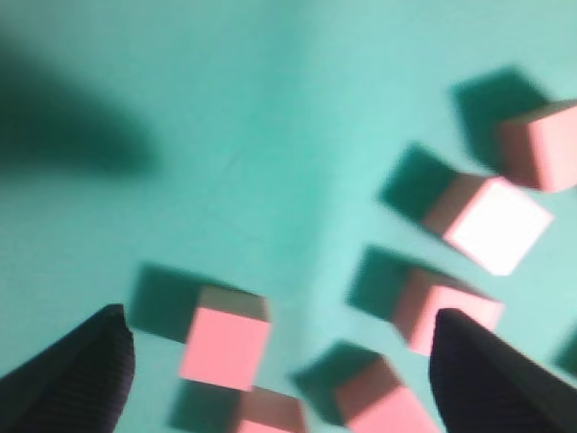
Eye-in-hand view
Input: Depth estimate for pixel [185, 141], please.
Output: 7.9 inches.
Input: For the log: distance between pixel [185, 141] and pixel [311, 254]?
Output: 3.0 inches.
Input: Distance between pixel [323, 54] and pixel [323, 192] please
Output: 2.4 inches.
